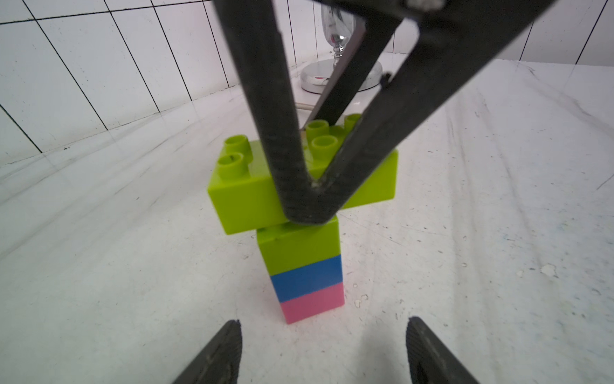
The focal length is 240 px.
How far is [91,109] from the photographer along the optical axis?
0.356 metres

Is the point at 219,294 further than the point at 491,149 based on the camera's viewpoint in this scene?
No

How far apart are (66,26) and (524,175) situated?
1.725 ft

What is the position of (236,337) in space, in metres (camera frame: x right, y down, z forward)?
(-0.027, 0.053, 0.093)

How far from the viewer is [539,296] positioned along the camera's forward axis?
0.111 metres

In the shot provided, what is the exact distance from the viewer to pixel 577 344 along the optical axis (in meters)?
0.094

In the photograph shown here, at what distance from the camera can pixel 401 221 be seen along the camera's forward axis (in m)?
0.156

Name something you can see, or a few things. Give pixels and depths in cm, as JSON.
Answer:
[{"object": "small lime-green brick", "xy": [297, 244], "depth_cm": 8.6}, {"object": "blue brick", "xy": [306, 278], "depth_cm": 9.9}, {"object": "pink brick", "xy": [312, 303], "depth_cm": 11.0}]

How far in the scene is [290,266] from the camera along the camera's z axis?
0.092 metres

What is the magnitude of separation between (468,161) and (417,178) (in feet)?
0.169

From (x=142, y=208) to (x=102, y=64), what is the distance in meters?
0.277

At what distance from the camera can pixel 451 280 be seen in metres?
0.122

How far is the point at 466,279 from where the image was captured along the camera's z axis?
122 mm

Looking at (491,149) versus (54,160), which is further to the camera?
(54,160)

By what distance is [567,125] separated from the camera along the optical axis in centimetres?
22.4

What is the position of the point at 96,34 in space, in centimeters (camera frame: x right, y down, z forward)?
(-28.3, -19.9, 33.5)

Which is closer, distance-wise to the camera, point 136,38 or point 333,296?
point 333,296

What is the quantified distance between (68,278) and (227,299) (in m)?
0.112
